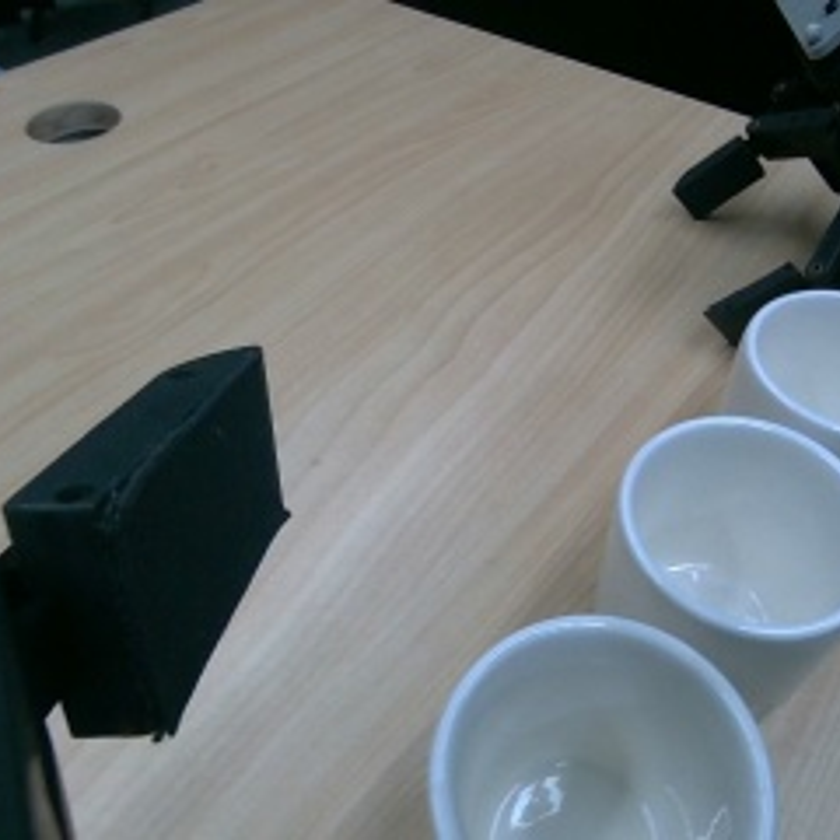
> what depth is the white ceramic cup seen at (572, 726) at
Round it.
About 18 centimetres from the camera.
